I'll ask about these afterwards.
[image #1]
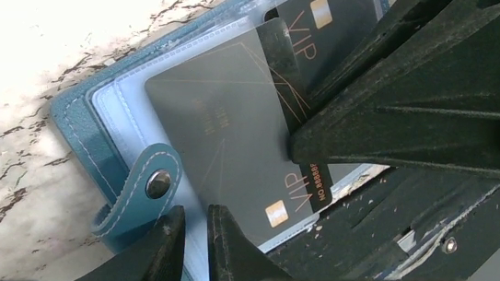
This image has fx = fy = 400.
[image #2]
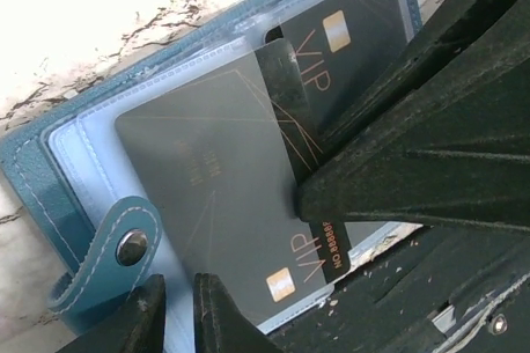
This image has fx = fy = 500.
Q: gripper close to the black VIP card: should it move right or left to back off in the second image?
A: left
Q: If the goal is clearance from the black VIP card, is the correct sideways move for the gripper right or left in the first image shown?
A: left
